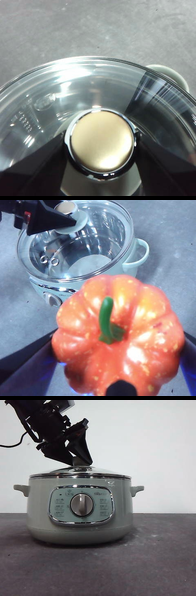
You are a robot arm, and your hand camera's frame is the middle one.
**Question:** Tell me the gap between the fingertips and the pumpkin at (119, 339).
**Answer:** approx. 4.3cm

